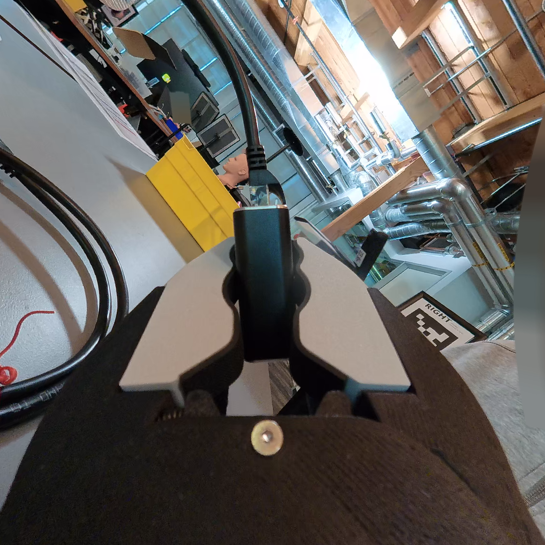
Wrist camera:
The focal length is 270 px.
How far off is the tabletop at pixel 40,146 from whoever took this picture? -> 8.3 inches.
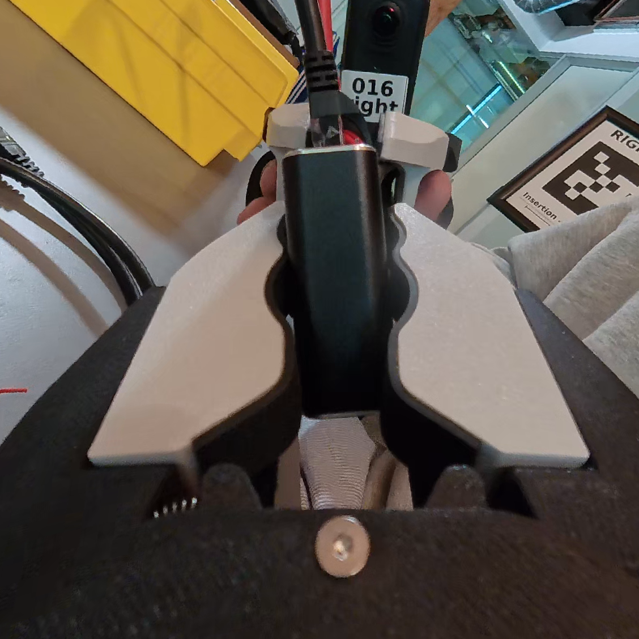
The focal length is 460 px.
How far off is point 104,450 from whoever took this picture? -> 2.8 inches.
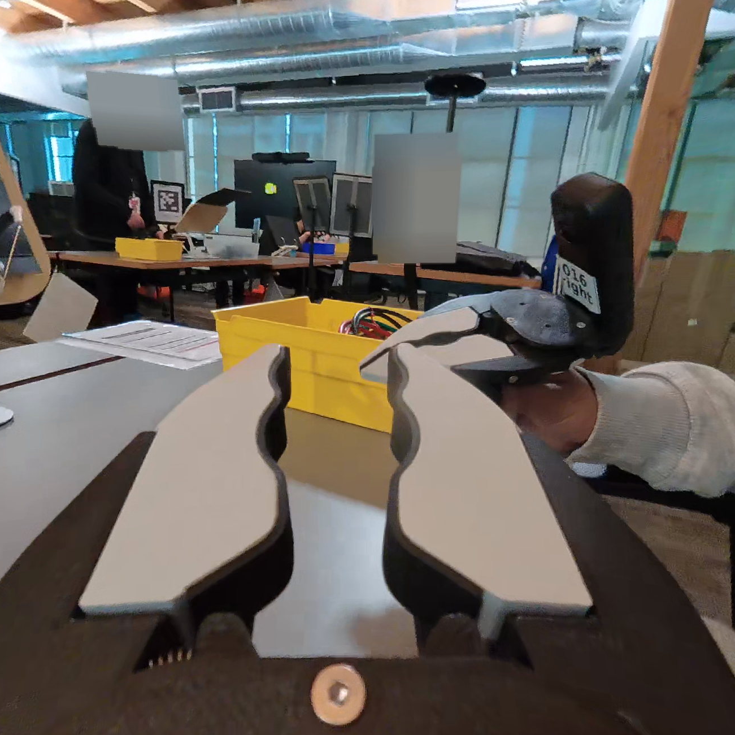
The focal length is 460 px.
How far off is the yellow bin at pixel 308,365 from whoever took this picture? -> 19.6 inches.
